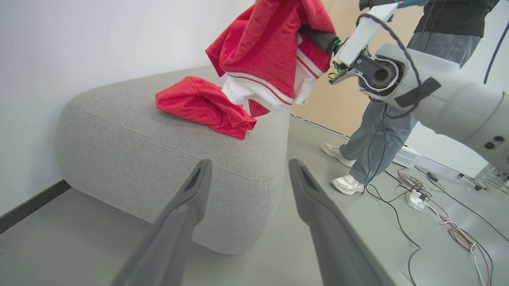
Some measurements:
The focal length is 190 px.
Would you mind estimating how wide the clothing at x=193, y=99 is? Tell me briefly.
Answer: Close to 8.8cm.
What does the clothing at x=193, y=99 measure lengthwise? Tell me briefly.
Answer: Roughly 20.6cm at its longest.
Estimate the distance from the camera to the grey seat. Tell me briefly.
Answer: Around 38.7cm.
